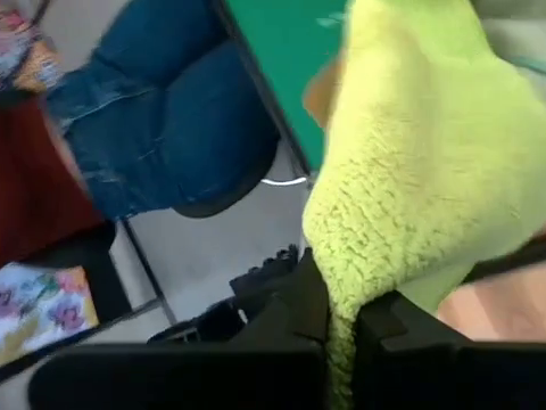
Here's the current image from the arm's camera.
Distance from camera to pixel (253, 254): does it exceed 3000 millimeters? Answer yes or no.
No
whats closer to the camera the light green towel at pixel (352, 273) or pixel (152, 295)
light green towel at pixel (352, 273)
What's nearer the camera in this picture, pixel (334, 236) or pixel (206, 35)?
pixel (334, 236)
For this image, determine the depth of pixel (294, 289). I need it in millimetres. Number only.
76
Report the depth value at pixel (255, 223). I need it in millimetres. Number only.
1543
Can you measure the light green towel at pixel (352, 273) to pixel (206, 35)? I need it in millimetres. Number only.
692
